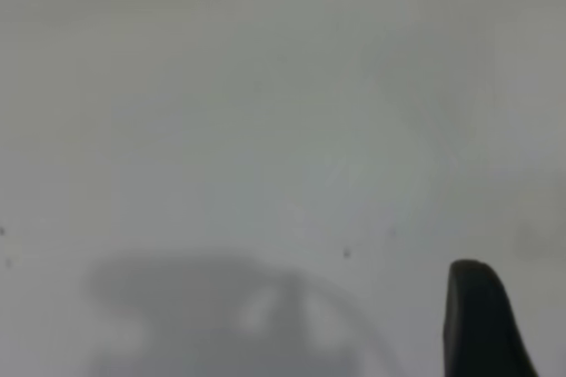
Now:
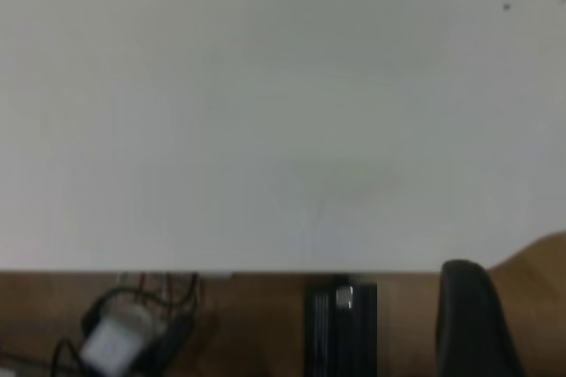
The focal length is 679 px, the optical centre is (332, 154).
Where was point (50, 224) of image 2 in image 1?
out of view
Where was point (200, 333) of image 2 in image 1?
out of view
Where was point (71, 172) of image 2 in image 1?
out of view
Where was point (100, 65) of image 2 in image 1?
out of view
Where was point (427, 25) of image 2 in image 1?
[282, 300]
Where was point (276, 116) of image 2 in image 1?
out of view
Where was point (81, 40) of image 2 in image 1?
out of view
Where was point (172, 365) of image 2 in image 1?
out of view
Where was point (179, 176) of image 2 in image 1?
out of view
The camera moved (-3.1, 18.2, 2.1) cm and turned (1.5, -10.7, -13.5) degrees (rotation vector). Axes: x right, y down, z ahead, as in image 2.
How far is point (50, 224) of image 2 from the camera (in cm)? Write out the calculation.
Match in image 1: out of view, so can't triangulate
Depth by eye: about 38.6 cm
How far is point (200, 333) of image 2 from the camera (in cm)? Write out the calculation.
Match in image 1: out of view, so can't triangulate
Depth by eye: about 154.1 cm
